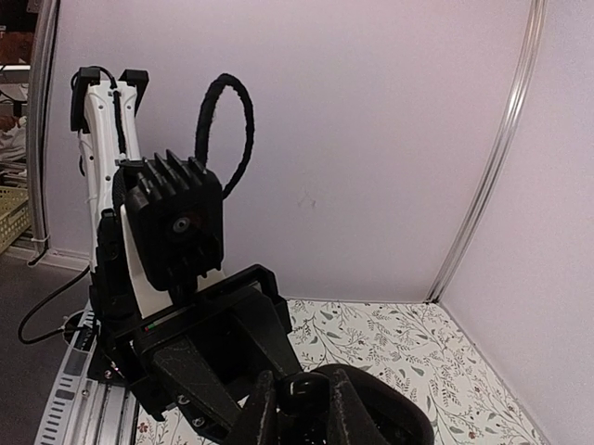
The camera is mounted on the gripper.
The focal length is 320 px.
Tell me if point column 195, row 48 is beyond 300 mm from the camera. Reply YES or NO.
YES

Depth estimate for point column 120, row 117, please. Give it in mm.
~299 mm

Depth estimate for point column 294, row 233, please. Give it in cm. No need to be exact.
~68 cm

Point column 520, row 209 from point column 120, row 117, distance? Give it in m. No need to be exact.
~0.79 m

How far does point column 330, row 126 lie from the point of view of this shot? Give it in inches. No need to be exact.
~24 in

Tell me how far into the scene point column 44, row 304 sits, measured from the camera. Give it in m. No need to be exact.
~0.41 m

